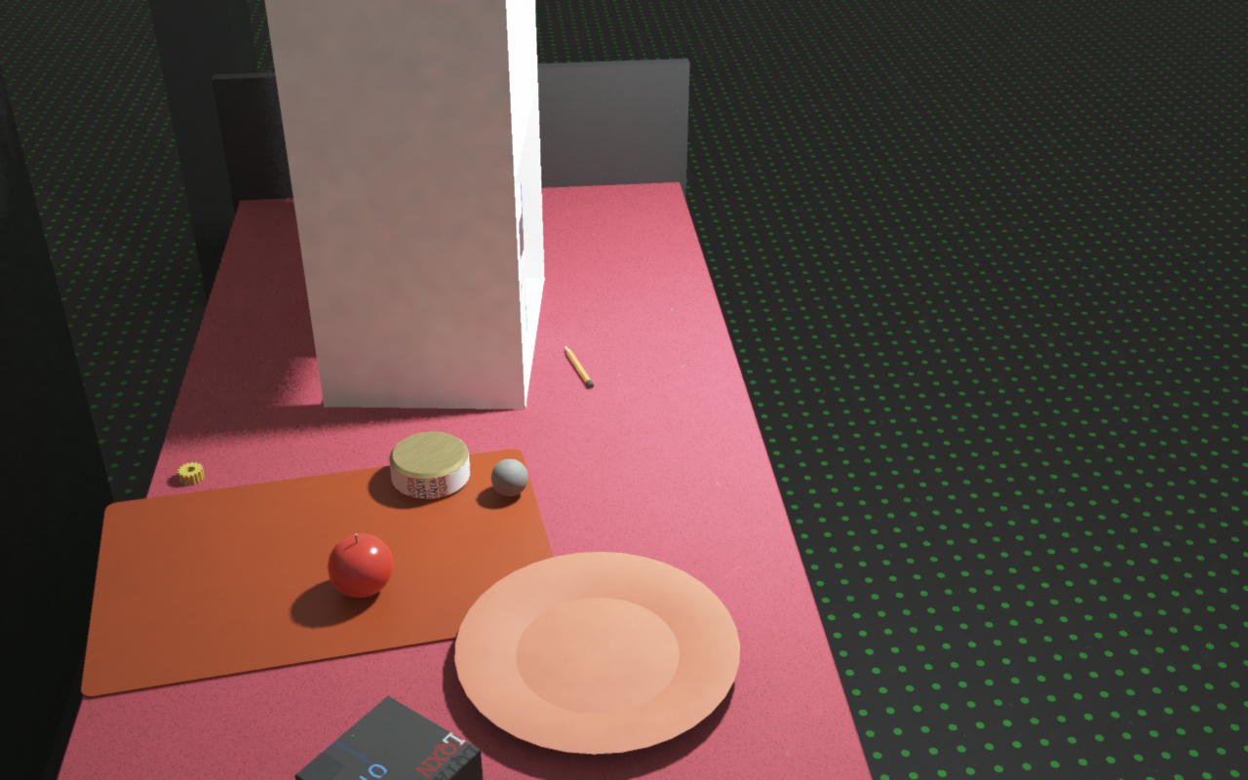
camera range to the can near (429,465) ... 1.43m
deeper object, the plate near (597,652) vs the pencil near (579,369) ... The pencil
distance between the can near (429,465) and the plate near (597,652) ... 0.31m
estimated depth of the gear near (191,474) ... 1.46m
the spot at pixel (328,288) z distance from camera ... 1.51m
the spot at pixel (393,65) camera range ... 1.36m
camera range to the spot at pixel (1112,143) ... 3.89m
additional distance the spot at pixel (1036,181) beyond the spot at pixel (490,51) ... 2.32m
